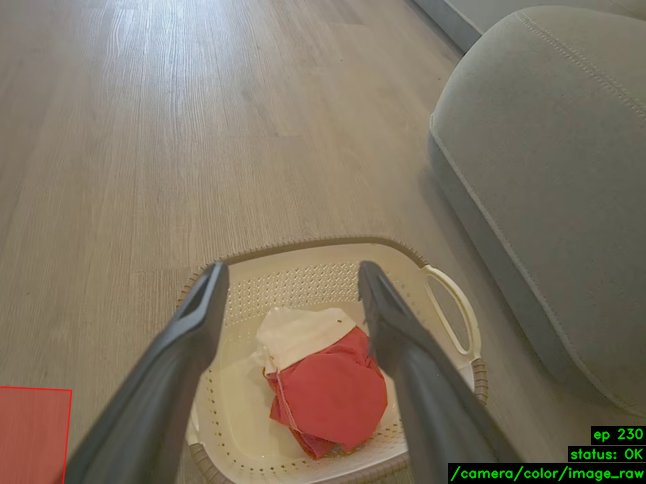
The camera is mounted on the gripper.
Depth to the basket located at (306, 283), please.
About 44.1 cm
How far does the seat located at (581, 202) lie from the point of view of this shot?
About 39.5 cm
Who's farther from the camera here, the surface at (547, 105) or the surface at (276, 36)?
The surface at (276, 36)
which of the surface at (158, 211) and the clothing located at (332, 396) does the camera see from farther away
The surface at (158, 211)
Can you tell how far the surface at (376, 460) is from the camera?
About 29.6 cm
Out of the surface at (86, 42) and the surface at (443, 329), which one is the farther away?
The surface at (86, 42)
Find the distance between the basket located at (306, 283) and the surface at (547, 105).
About 38.5 cm
